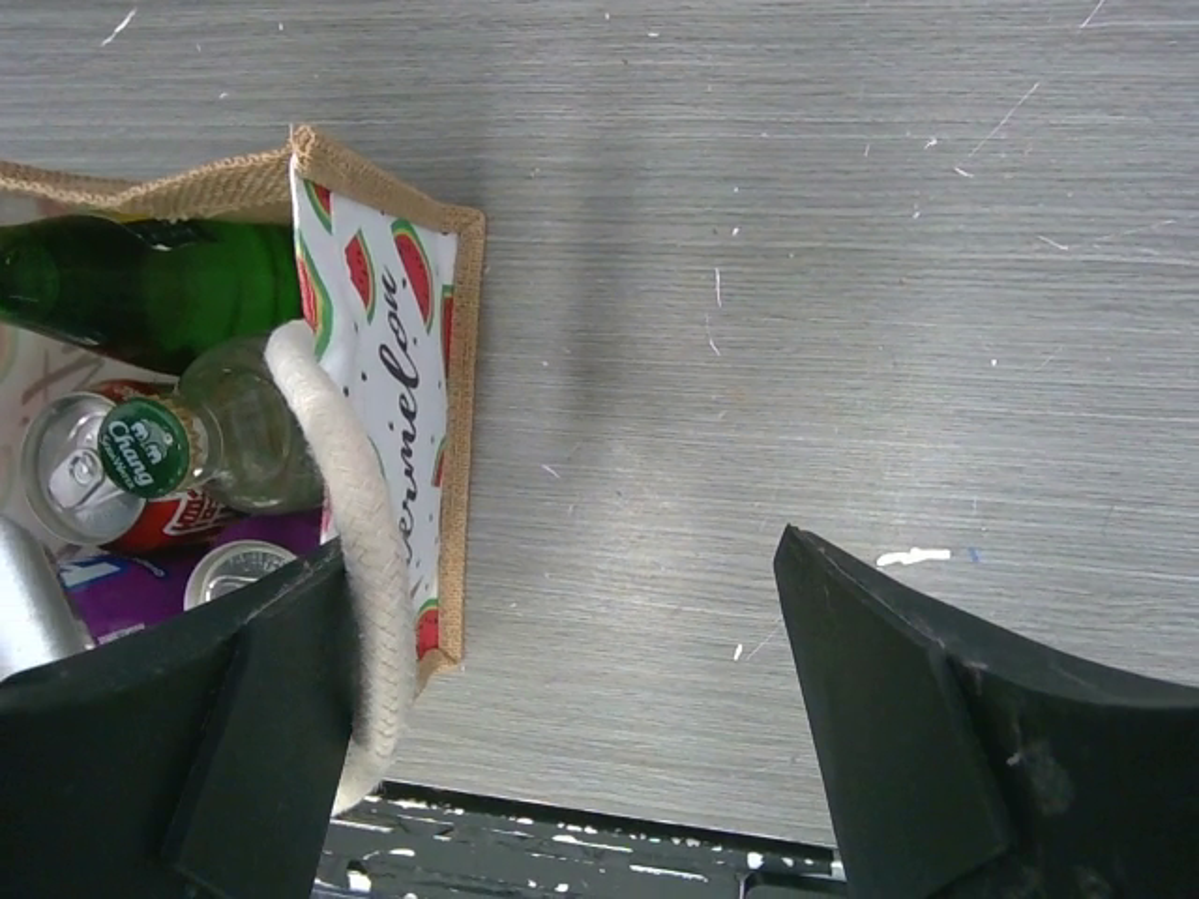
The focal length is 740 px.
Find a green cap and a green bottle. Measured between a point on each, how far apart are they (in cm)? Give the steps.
Green cap: pixel (143, 435), depth: about 19.2 cm
Green bottle: pixel (152, 291), depth: about 23.4 cm
Offset in the image plane: about 5.3 cm
Depth offset = 23.4 - 19.2 = 4.2 cm
Total distance = sqrt(offset in the image plane^2 + depth offset^2) = sqrt(5.3^2 + 4.2^2) = 6.8 cm
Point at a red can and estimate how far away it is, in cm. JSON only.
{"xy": [81, 506], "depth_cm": 25.9}
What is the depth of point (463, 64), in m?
0.328
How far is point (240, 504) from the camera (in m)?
0.240
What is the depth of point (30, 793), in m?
0.058
